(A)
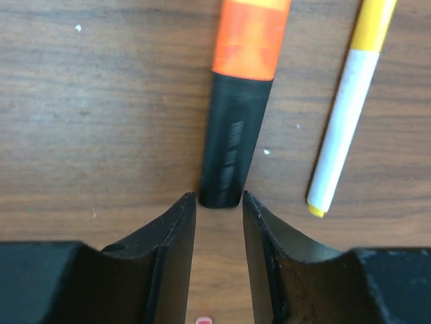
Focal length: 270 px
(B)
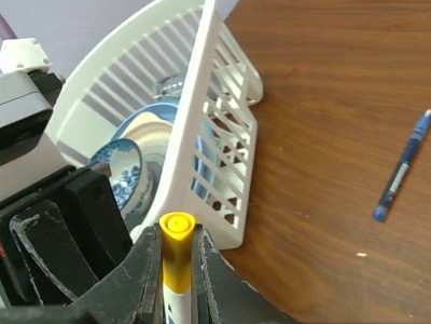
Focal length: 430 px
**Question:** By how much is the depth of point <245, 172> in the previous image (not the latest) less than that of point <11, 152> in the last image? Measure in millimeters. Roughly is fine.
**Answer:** 47

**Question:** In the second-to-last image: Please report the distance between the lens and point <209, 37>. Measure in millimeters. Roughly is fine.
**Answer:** 117

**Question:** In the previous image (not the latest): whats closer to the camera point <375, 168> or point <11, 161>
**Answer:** point <11, 161>

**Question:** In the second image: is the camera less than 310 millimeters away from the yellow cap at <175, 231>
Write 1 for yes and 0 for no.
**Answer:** 1

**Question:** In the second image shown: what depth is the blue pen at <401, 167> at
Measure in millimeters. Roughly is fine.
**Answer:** 406

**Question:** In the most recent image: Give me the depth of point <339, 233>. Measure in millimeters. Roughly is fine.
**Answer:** 415

